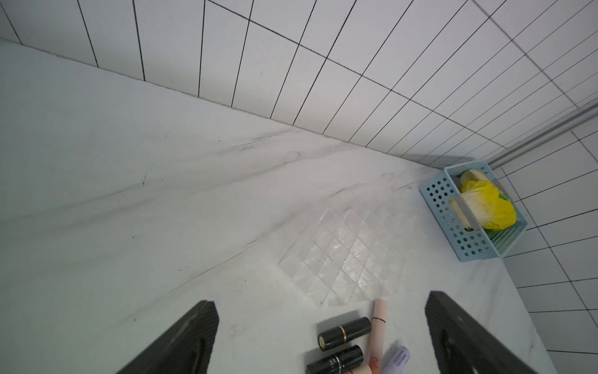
**quick check: the marble left or right of the tool tip**
Left for the marble.

**What's the forward offset of the marble from the fingertips along the tool axis? Roughly is fine.**
Around 170 mm to go.

